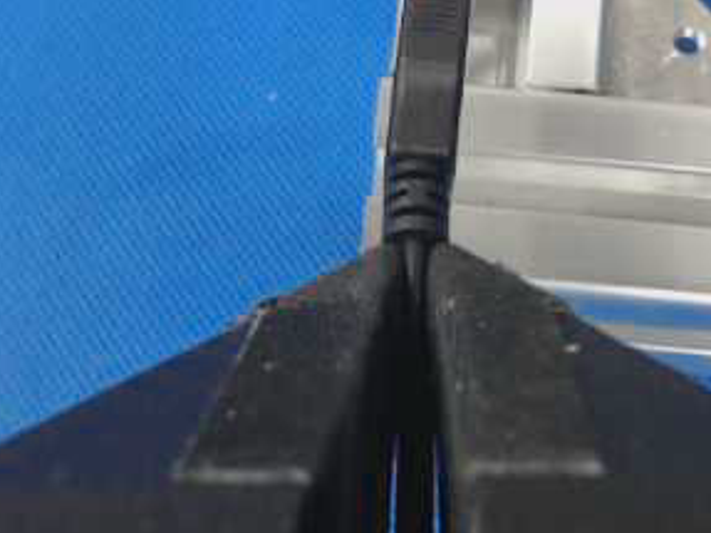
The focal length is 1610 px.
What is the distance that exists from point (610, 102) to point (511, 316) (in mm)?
100

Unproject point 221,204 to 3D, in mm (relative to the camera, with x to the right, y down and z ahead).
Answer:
(-20, -9, 243)

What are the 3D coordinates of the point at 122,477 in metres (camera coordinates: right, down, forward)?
(-0.012, 0.011, 0.083)

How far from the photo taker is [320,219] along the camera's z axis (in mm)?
242

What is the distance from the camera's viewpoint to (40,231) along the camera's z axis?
242 mm

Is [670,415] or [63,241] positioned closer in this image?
[670,415]

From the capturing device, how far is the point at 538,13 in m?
0.22

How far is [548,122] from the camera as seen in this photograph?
21.5 cm

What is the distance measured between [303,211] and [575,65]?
4.9cm

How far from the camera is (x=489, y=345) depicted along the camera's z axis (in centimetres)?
11.2

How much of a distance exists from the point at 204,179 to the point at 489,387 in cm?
14.9

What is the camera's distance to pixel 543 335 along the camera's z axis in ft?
0.38

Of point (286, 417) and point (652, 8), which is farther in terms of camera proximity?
point (652, 8)

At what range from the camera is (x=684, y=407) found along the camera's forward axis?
9.7 cm

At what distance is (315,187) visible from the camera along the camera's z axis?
0.24 meters

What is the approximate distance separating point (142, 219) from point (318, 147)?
0.094 ft

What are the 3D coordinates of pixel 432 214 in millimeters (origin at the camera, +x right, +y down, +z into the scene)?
(8, -5, 159)

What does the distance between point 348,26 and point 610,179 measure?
0.199 ft

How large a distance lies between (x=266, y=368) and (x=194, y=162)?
14.2 centimetres

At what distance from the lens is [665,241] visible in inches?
8.16

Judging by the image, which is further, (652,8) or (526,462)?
(652,8)
